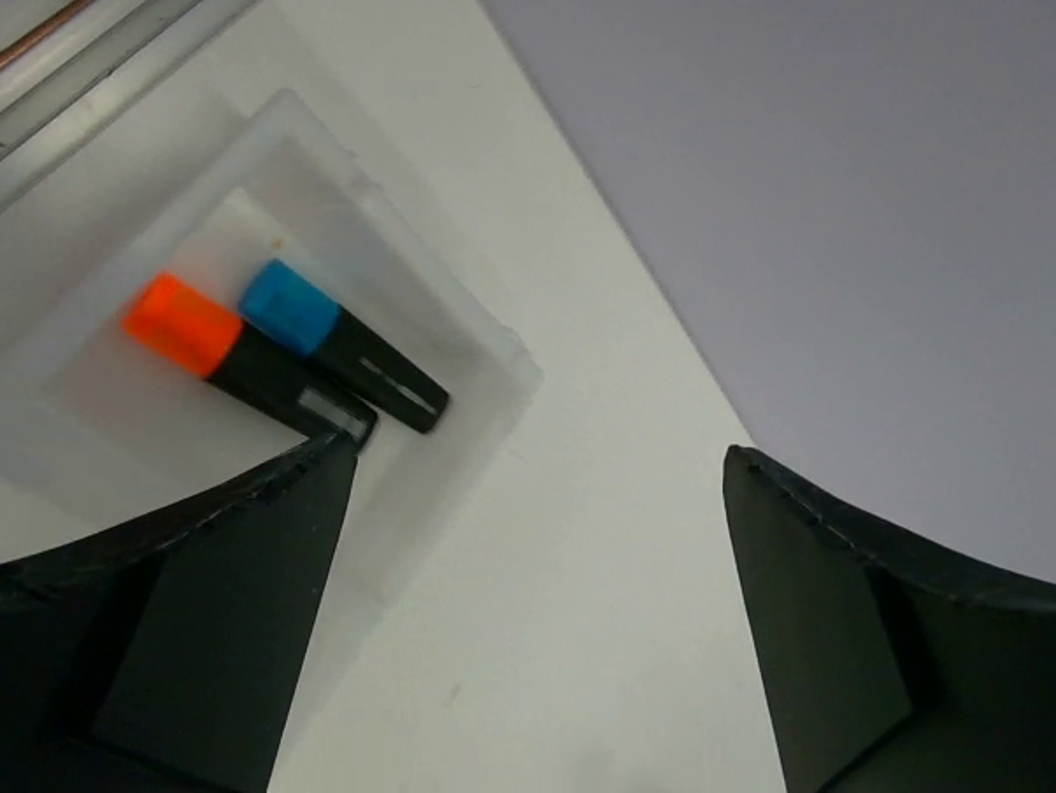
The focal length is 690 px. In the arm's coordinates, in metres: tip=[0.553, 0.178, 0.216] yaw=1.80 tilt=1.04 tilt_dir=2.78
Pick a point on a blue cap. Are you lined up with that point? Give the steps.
Blue cap: at (290, 309)
Spot straight below the gripper: (263, 392)
Error right in the image ≈ 0.012 m
Error up in the image ≈ 0.033 m
Image right, in the arm's axes = (cos(yaw), sin(yaw)) = (cos(1.80), sin(1.80)) = (-0.227, 0.974)
Image up, in the arm's axes = (-sin(yaw), cos(yaw)) = (-0.974, -0.227)
Move = error right × image right + error up × image up = 0.012 × (-0.227, 0.974) + 0.033 × (-0.974, -0.227) = (-0.035, 0.004) m
Goal = tip + move = (0.553, 0.178) + (-0.035, 0.004) = (0.518, 0.182) m
Length of the move = √((-0.035)² + 0.004²) = 0.035 m
Lined up (within 0.02 m)? 0.035 ≥ 0.02, so no
